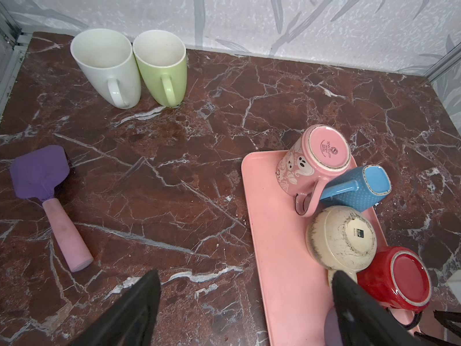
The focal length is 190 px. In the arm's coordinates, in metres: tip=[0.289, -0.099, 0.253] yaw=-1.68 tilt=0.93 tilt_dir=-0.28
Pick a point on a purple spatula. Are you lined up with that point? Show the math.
Purple spatula: at (41, 176)
Going straight down, the gripper lands at: (212, 275)
Offset right in the image ≈ -0.261 m
Offset up in the image ≈ 0.127 m
Image right, in the arm's axes = (cos(yaw), sin(yaw)) = (cos(-1.68), sin(-1.68)) = (-0.109, -0.994)
Image up, in the arm's axes = (-sin(yaw), cos(yaw)) = (0.994, -0.109)
Move = offset right × image right + offset up × image up = -0.261 × (-0.109, -0.994) + 0.127 × (0.994, -0.109) = (0.155, 0.246) m
Target = tip + move = (0.289, -0.099) + (0.155, 0.246) = (0.444, 0.147) m
Distance to move = √(0.155² + 0.246²) = 0.291 m
Lined up (within 0.02 m)? 0.291 ≥ 0.02, so no
